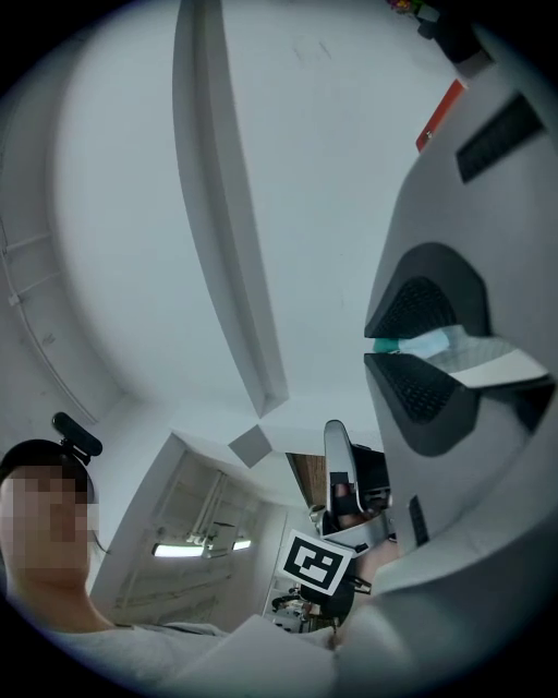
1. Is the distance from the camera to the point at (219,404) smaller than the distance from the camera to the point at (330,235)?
Nope.
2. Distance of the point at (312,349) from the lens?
Approx. 75.4 centimetres.
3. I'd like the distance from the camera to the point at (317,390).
Approx. 89.6 centimetres.
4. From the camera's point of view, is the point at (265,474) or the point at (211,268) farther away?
The point at (265,474).
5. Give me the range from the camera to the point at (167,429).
Approx. 101.5 centimetres.
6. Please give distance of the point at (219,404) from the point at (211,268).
Approx. 73.3 centimetres.
